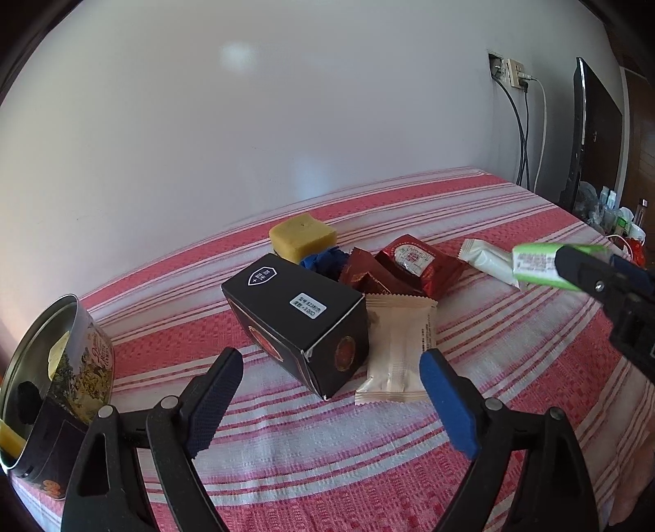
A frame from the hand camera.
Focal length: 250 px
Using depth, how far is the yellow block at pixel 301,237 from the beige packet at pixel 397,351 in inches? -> A string stretched from the yellow block at pixel 301,237 to the beige packet at pixel 397,351 would measure 5.8 inches.
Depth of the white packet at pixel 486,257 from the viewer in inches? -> The white packet at pixel 486,257 lies at roughly 7.4 inches from the camera.
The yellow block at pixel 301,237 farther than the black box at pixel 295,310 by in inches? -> The difference in camera distance, the yellow block at pixel 301,237 minus the black box at pixel 295,310, is 4.4 inches.
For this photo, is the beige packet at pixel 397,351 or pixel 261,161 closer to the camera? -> Of the beige packet at pixel 397,351 and pixel 261,161, the camera is closer to the beige packet at pixel 397,351.
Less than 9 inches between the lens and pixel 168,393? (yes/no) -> yes
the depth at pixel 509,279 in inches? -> The depth of pixel 509,279 is 6.9 inches.
